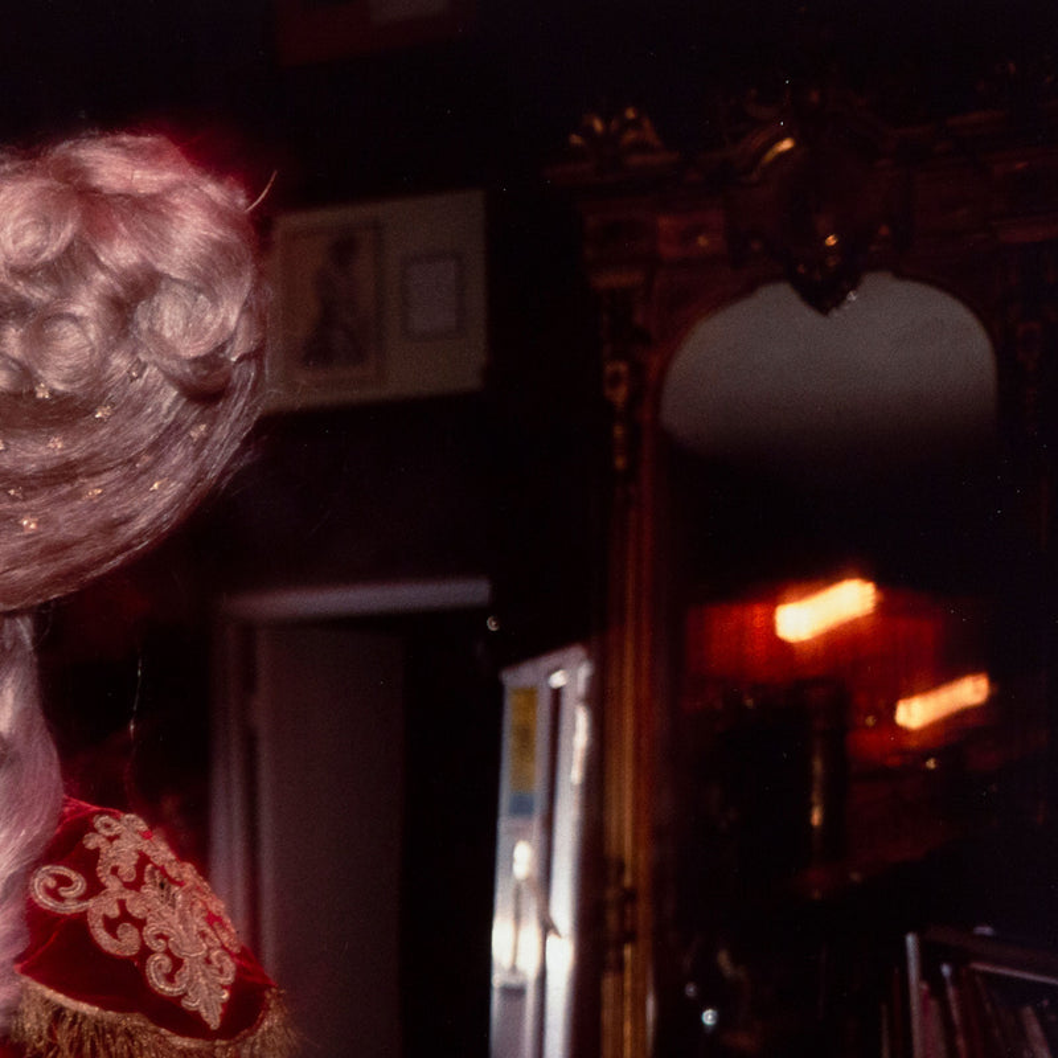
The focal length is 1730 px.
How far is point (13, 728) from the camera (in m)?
3.19
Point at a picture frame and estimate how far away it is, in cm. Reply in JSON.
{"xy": [378, 302], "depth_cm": 372.7}
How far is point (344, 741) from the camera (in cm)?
370.1
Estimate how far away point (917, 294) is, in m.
3.53
